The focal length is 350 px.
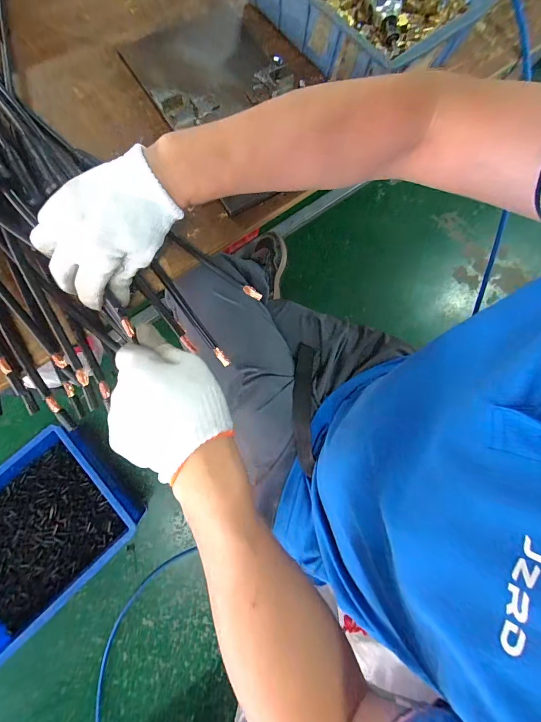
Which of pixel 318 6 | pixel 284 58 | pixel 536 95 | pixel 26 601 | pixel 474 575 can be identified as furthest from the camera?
pixel 26 601

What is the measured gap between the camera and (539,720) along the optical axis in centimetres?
17.3

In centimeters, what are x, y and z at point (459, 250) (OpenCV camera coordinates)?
(68.2, -42.4, 128.8)

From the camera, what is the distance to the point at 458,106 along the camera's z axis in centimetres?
27.0

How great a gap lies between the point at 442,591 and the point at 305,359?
1.107 ft

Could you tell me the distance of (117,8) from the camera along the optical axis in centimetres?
41.9

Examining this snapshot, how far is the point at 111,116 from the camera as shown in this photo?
1.311 feet

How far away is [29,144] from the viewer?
1.068ft

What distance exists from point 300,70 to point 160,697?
1.463 meters

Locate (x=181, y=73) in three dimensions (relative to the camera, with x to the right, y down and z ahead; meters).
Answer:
(-0.122, -0.390, 0.403)

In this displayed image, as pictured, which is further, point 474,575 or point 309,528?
point 309,528

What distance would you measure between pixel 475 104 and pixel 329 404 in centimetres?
36.9

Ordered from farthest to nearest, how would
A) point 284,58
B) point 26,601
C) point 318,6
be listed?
point 26,601
point 284,58
point 318,6

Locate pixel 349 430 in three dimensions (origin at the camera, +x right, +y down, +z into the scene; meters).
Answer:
(0.087, 0.072, 0.426)

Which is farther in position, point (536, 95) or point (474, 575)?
point (536, 95)

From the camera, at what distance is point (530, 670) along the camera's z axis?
0.592 ft

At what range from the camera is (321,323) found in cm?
58.9

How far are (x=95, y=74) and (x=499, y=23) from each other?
2.085 ft

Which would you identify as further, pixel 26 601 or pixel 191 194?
pixel 26 601

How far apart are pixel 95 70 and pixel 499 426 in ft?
2.022

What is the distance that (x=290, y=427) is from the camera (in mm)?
489

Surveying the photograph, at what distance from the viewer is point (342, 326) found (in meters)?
0.582

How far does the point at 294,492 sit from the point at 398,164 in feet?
1.352
